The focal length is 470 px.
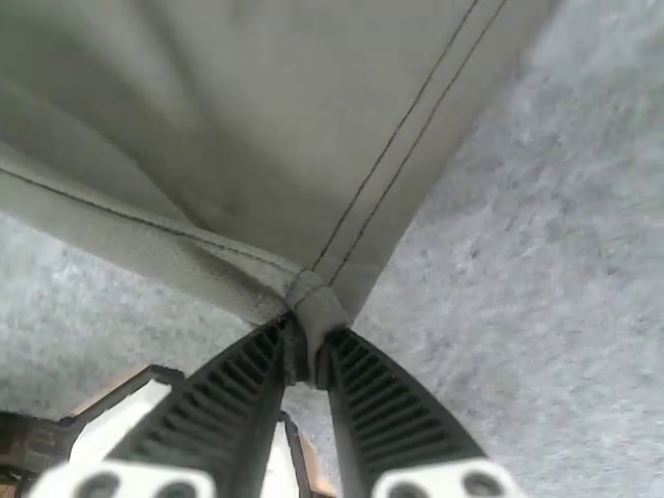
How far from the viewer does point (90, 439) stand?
0.215 metres

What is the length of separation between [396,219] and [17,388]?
19.7 cm

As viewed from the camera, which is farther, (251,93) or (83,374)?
(83,374)

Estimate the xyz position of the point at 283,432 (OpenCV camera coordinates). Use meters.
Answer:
(-0.028, 0.086, 0.222)

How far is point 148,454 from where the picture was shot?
0.079 metres

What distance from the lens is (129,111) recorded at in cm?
15.8

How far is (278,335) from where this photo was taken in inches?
4.80

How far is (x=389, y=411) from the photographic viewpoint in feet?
0.312

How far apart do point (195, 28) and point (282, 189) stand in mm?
57

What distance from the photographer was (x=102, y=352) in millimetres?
211

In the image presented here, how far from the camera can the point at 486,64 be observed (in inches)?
6.01

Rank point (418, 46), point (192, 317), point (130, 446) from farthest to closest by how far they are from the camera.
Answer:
point (192, 317) → point (418, 46) → point (130, 446)

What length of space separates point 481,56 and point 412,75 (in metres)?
0.023

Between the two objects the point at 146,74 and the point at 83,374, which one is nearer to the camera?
the point at 146,74

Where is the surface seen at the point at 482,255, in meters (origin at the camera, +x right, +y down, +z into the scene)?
(0.056, 0.002, 0.187)

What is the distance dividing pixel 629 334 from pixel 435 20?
0.504ft

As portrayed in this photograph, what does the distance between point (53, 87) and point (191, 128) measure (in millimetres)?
46

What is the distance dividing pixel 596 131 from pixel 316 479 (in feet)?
0.666

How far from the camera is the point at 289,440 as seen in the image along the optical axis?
22.5 cm

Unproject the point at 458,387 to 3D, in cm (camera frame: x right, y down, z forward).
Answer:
(5.3, 6.3, 21.4)

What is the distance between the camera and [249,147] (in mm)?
161

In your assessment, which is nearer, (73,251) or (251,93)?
(251,93)

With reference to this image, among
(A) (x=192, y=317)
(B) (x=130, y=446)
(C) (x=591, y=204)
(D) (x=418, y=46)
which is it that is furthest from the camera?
(A) (x=192, y=317)
